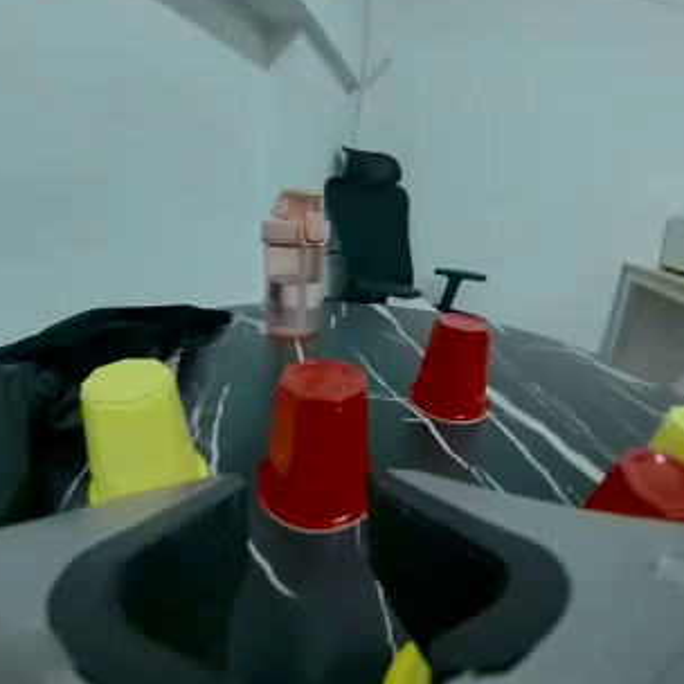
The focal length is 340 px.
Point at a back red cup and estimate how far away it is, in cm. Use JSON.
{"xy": [313, 444], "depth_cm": 16.0}
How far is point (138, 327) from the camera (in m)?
0.307
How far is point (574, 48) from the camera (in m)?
1.095
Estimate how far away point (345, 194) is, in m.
1.367
